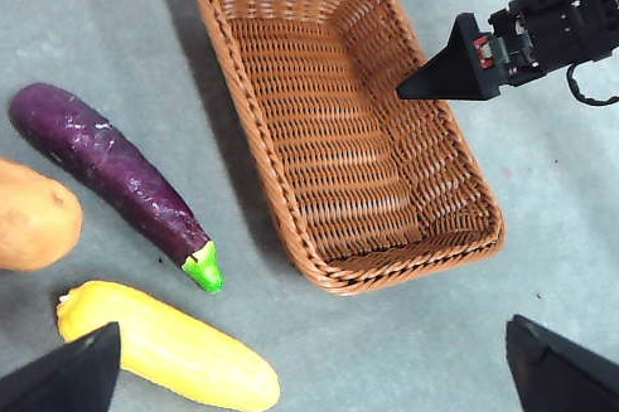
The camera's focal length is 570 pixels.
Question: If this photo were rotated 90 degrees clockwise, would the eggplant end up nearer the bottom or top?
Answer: Top

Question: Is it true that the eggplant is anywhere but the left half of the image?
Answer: No

